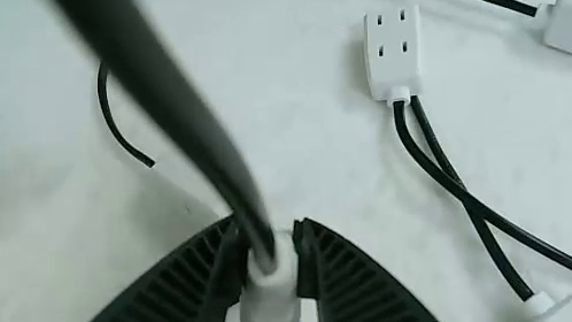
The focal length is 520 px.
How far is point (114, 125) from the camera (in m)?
0.27
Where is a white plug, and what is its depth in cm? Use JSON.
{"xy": [392, 30], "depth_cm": 26.2}
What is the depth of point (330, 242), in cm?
12.1
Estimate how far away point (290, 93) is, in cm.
27.6
